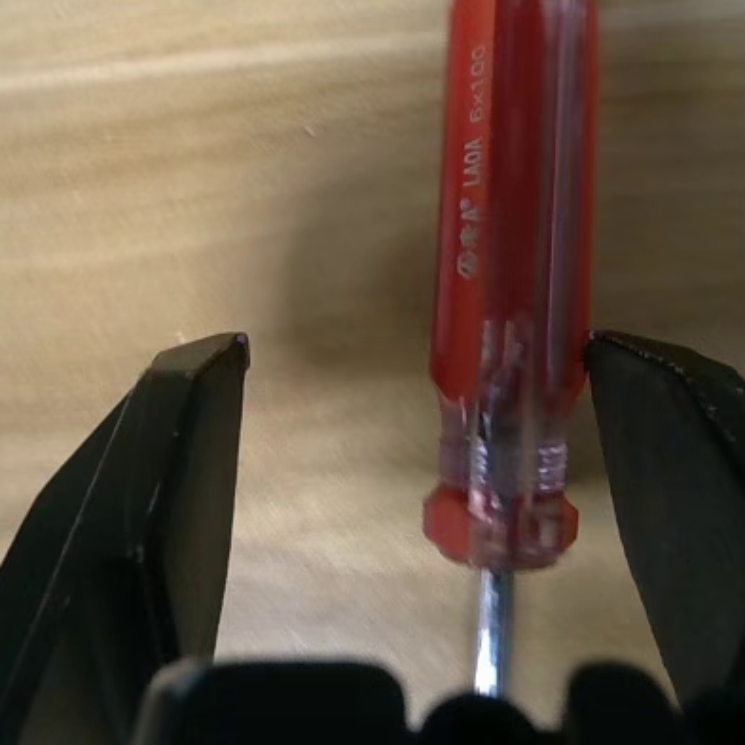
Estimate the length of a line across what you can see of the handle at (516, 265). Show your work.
True size ≈ 2.2 cm
Edge pixels: (437, 262), (589, 269)
Apparent size = sqrt((589 - 437)^2 + (269 - 262)^2) = 152 px
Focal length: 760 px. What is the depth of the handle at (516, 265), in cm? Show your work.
Distance from the camera = focal length * true size / apparent size = 760 * 2.2 / 152 = 11.0 cm
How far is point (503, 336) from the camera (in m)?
0.104
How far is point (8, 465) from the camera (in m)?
0.136
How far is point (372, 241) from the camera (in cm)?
12.8
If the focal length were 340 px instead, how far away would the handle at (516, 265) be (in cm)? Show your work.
Distance from the camera = focal length * true size / apparent size = 340 * 2.2 / 152 = 4.9 cm
